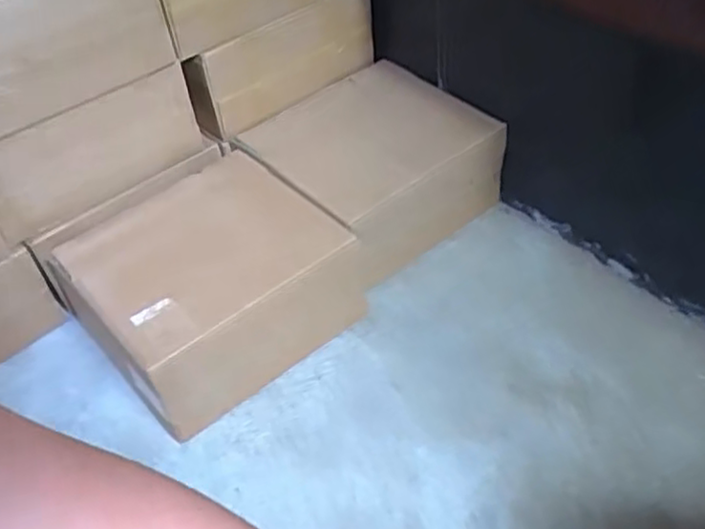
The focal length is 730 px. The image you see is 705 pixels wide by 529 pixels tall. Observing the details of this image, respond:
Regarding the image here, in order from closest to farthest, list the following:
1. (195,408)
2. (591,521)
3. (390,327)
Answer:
(591,521) → (195,408) → (390,327)

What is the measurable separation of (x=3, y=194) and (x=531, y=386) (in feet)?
1.971

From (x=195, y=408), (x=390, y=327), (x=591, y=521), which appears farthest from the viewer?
(x=390, y=327)

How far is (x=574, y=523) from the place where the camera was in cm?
67.3

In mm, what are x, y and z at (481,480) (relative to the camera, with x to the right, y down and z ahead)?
(126, 210, 706)

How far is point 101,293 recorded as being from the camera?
30.15 inches

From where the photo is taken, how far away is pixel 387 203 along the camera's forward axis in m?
0.802

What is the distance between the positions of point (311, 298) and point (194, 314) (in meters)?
0.128

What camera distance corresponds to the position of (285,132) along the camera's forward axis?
0.919 m

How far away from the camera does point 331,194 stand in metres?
0.835

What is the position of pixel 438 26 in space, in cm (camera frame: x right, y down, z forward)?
(10.7, -29.6, 90.2)

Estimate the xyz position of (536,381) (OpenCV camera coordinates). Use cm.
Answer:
(19.7, 12.5, 77.8)

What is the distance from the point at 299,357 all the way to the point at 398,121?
0.307 metres

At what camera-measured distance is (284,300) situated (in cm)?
75.1

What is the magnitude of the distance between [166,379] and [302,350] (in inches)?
6.54

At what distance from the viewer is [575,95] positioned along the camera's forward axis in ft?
2.816

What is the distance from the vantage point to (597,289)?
85.4 cm

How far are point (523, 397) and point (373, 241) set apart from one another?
0.230m

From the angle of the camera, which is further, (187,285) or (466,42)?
(466,42)

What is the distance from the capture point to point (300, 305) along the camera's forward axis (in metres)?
0.771

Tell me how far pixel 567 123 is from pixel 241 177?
39.9 cm

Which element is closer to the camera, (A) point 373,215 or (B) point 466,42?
(A) point 373,215

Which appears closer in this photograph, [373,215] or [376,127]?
[373,215]
